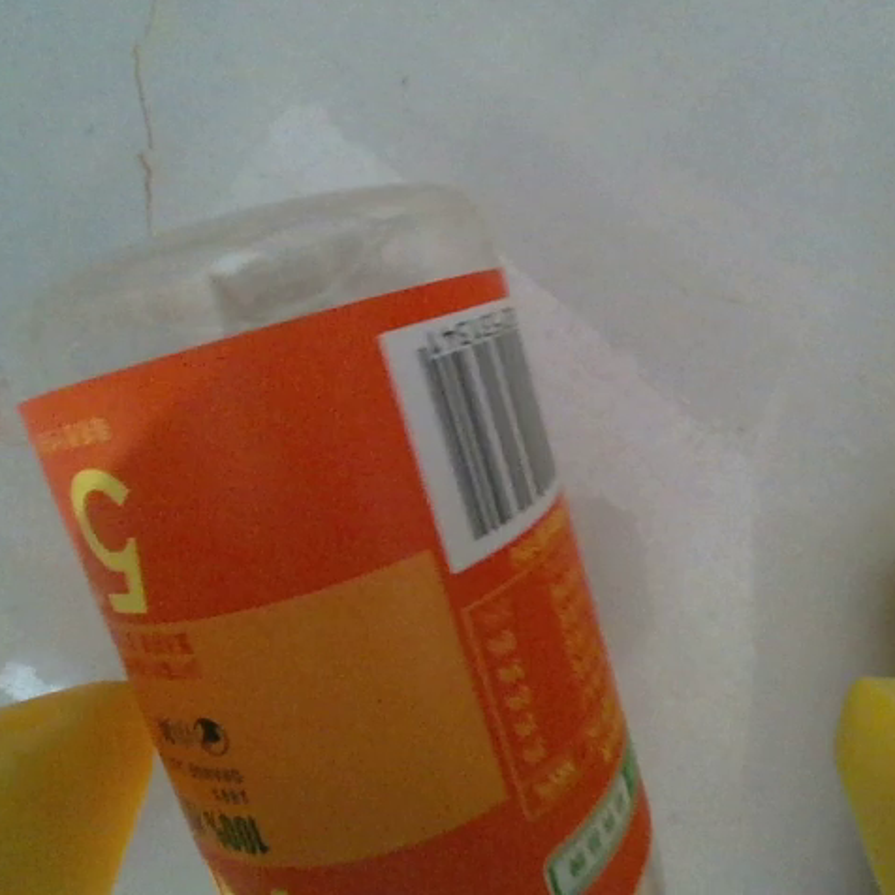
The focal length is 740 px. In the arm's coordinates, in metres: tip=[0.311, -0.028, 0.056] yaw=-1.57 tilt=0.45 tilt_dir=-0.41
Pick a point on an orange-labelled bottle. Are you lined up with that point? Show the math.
Orange-labelled bottle: pixel (348, 595)
Where the gripper would land: (492, 718)
Error right in the image ~ -0.018 m
Error up in the image ~ 0.022 m
Image right, in the arm's axes = (cos(yaw), sin(yaw)) = (cos(-1.57), sin(-1.57)) = (0.001, -1.000)
Image up, in the arm's axes = (-sin(yaw), cos(yaw)) = (1.000, 0.001)
Move = error right * image right + error up * image up = -0.018 * (0.001, -1.000) + 0.022 * (1.000, 0.001) = (0.022, 0.018) m
Target = tip + move = (0.311, -0.028) + (0.022, 0.018) = (0.333, -0.010) m
Distance to move = sqrt(0.022**2 + 0.018**2) = 0.028 m
Lined up (within 0.02 m)? 0.028 >= 0.02, so no
